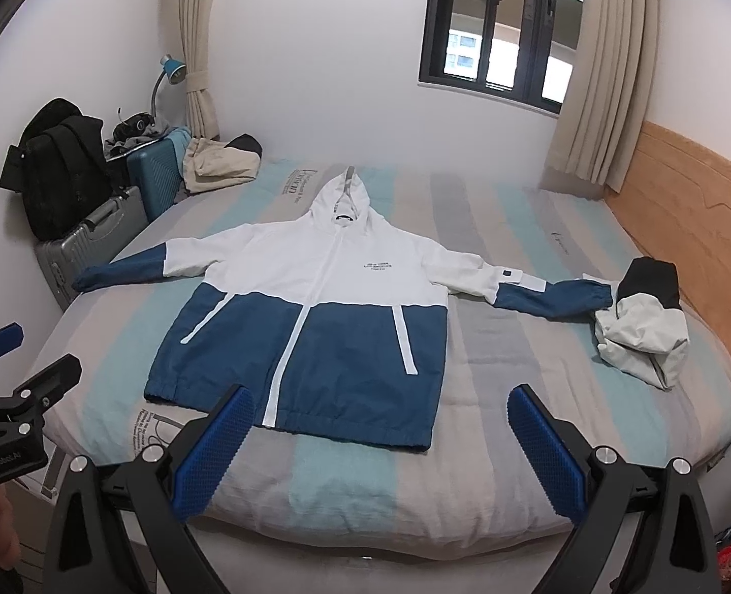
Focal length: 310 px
How much distance separates the camera from the spot at 208,108? Reply in plain English. Answer: The z-distance from the camera to the spot at 208,108 is 119.2 cm.
From where this photo was taken, how far away is the spot at 533,133? Reply in plain English. Answer: From the viewpoint of this photo, the spot at 533,133 is 114.2 cm away.
For this image, determine the depth of the bedsheet near 346,478. Reply in plain English. Answer: The depth of the bedsheet near 346,478 is 41.6 cm.
What is the depth value of the crumpled garment near 640,336? Reply in plain English. Answer: Measured from the camera, the crumpled garment near 640,336 is 46.8 cm away.
Who's closer to the camera, the spot at 535,107 or the spot at 609,312? Reply in plain English. Answer: From the camera's viewpoint, the closer of the spot at 535,107 and the spot at 609,312 is the spot at 609,312.
